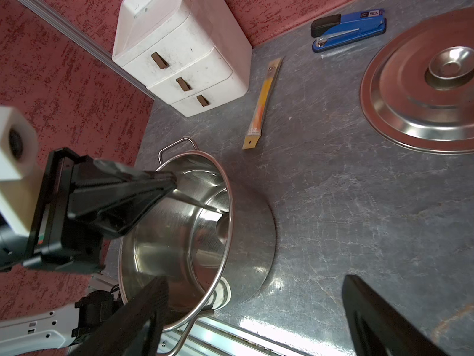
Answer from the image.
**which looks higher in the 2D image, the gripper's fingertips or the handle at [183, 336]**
the gripper's fingertips

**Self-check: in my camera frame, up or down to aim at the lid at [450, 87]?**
up

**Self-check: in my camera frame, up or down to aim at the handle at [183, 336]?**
down

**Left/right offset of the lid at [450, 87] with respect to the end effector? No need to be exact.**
right: 31 cm

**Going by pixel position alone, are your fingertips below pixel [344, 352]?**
no

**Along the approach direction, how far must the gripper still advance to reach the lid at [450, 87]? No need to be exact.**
approx. 28 cm

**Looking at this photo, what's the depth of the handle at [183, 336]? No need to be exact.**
approx. 25 cm

